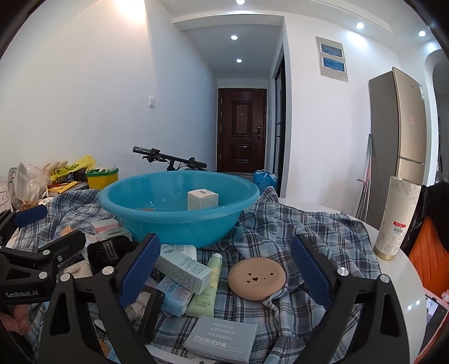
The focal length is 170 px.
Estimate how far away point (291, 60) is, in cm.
122.8
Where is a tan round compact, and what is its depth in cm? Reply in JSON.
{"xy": [257, 278], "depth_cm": 21.0}
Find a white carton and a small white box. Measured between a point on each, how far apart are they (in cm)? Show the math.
White carton: at (182, 267), depth ≈ 18.1 cm
Small white box: at (203, 198), depth ≈ 41.4 cm
Gap across the image ≈ 6.6 cm
Depth gap = 41.4 - 18.1 = 23.3 cm
Straight-line distance = √(gap across the image² + depth gap²) = √(6.6² + 23.3²) = 24.2 cm
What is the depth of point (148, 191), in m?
0.458
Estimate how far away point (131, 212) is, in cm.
21.1
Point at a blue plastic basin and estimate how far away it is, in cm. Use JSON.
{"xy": [140, 212], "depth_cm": 21.1}
